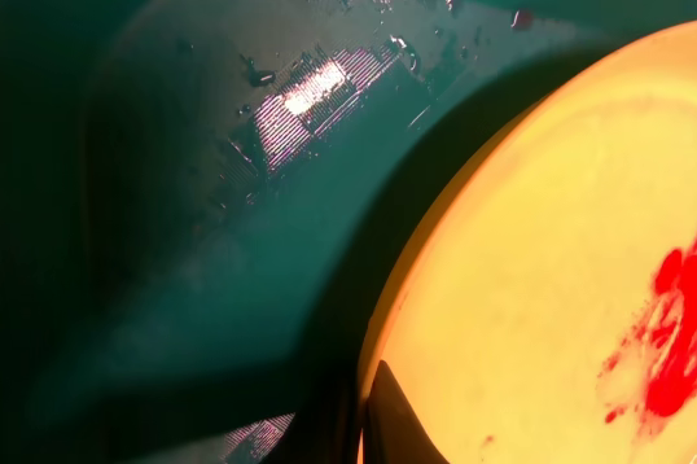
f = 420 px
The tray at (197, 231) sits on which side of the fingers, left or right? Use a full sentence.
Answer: Compared with the jaws, the tray at (197, 231) is off to the left.
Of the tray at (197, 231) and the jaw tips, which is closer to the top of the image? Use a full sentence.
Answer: The tray at (197, 231) is nearer the top of the image than the jaw tips.
